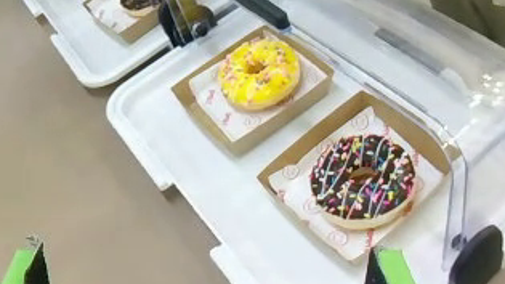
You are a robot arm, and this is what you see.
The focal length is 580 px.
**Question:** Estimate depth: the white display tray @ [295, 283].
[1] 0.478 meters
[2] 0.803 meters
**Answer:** 1

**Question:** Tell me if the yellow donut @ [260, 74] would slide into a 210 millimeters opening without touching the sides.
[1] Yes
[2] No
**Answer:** 1

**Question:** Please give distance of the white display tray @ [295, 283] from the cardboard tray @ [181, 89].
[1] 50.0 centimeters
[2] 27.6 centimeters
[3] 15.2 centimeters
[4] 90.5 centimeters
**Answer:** 2

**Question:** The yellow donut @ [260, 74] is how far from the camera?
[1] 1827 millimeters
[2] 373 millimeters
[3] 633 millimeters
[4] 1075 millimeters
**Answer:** 3

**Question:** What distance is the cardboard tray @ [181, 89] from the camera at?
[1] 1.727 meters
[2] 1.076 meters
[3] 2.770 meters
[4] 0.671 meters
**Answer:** 4

